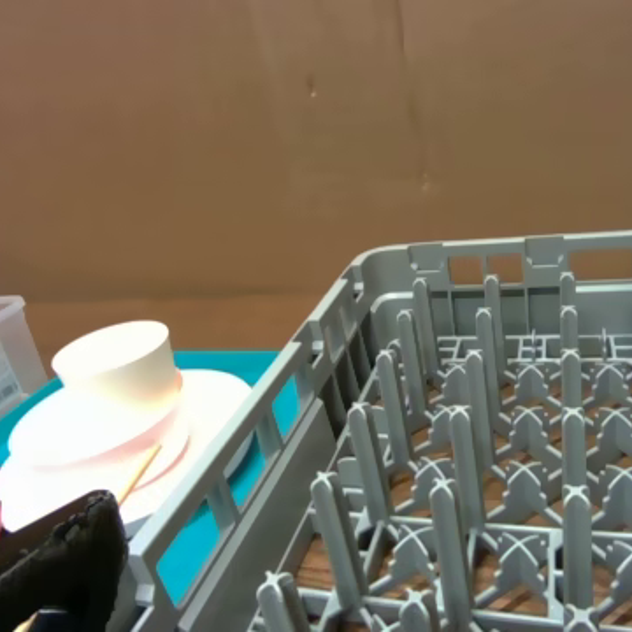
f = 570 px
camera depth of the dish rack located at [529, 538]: 28.8 centimetres
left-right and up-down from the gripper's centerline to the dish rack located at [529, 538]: 6.8 centimetres to the right, 15.2 centimetres down
